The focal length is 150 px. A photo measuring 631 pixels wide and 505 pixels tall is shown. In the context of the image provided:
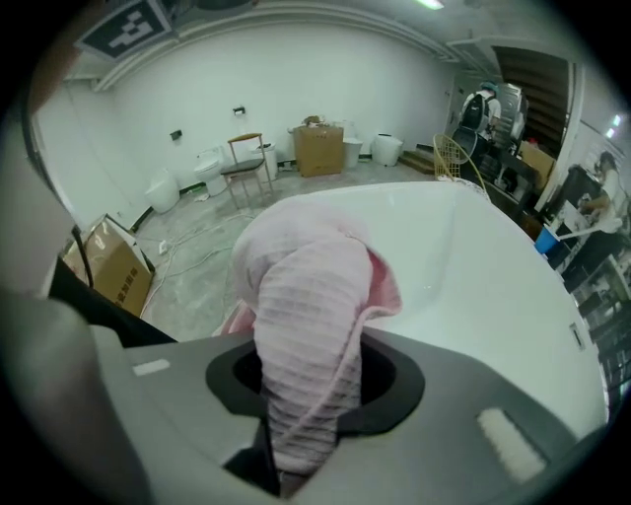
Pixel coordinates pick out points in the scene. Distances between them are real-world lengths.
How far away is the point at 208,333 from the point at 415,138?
14.077 feet

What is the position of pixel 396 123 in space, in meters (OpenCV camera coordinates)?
(1.497, -2.418, 2.154)

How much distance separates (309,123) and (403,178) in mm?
1612

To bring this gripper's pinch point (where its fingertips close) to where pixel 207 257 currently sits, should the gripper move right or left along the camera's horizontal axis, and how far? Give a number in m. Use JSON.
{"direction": "left", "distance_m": 0.859}

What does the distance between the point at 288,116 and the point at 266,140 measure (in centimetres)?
50.5

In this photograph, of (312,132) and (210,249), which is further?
(312,132)

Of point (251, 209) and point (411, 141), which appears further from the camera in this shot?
point (411, 141)

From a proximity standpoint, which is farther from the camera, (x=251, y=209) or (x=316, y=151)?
(x=316, y=151)

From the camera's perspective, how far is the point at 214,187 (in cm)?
168.3

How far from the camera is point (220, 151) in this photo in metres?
1.716

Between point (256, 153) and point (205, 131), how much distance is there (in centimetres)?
115.3

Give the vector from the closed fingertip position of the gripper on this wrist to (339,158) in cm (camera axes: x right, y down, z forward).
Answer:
(28.6, -127.4, 169.3)

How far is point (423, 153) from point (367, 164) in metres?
1.595

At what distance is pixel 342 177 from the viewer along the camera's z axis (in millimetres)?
1900

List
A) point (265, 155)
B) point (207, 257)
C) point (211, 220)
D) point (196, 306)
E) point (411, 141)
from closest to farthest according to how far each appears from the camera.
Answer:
point (196, 306), point (207, 257), point (211, 220), point (265, 155), point (411, 141)

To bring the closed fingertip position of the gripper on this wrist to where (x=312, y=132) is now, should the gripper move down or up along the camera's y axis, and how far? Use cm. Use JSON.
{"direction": "up", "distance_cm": 142.7}

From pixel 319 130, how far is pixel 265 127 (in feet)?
3.375

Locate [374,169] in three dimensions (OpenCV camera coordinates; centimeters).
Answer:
(88.4, -128.7, 213.3)

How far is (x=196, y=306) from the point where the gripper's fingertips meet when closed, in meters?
1.044

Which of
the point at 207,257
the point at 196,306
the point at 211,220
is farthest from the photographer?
the point at 211,220

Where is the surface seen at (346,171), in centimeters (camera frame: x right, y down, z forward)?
(41.5, -117.5, 205.8)

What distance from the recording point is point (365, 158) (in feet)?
8.282

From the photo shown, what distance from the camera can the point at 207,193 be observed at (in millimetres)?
1803

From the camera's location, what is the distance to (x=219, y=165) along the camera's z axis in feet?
5.316

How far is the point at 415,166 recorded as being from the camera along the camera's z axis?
222.6cm

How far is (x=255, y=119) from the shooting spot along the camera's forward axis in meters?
1.729

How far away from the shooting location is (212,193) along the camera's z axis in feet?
5.638
